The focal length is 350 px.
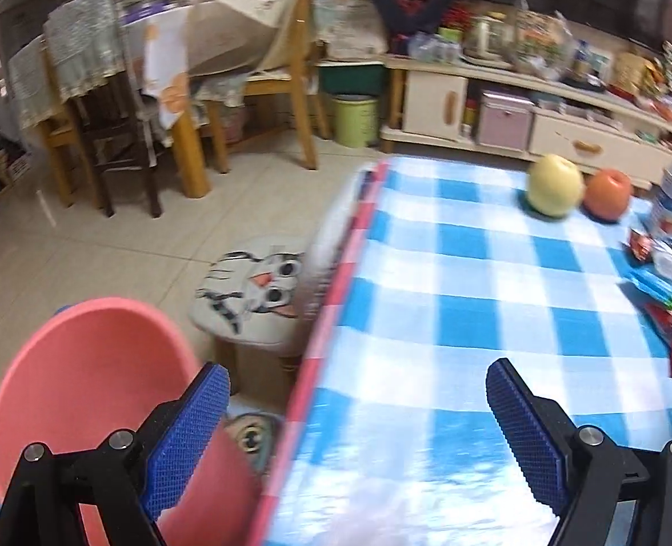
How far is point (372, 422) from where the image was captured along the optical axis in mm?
226

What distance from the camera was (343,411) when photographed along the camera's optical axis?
23.2cm

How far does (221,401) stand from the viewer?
0.106 meters

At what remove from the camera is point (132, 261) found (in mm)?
1109

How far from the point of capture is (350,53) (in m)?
1.348

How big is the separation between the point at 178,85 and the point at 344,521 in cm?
133.7

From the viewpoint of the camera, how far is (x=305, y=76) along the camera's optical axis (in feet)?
4.362

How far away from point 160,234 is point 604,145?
1884mm

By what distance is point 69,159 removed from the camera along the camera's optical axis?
58.98 inches

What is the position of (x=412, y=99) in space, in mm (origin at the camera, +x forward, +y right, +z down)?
(1327, 311, -730)

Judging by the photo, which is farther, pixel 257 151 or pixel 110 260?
pixel 257 151

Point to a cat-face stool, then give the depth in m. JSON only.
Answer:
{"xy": [250, 292], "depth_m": 0.595}

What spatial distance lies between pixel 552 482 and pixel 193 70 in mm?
1512

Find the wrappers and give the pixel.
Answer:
(667, 292)

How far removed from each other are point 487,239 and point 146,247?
118.0 cm

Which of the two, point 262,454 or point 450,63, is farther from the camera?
point 450,63

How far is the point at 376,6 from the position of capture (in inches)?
45.23

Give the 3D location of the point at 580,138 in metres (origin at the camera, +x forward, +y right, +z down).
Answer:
(1.164, 1.041, -0.584)

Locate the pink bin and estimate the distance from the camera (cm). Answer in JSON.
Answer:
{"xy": [89, 377], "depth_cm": 27.5}

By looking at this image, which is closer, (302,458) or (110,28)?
(302,458)
